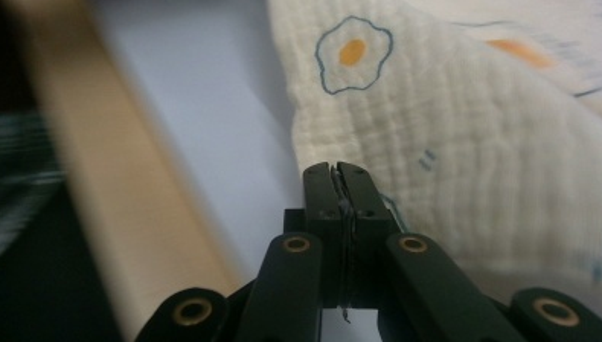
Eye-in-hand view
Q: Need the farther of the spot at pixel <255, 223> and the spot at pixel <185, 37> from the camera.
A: spot at pixel <185, 37>
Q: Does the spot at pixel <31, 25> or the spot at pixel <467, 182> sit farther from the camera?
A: spot at pixel <31, 25>
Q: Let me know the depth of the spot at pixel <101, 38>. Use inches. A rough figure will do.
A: 8
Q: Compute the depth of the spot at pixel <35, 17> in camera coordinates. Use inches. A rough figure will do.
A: 9
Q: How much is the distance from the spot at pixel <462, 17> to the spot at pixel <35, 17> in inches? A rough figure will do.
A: 10
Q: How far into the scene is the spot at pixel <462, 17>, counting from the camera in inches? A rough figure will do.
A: 6
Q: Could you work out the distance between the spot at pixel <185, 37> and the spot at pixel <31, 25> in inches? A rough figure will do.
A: 5
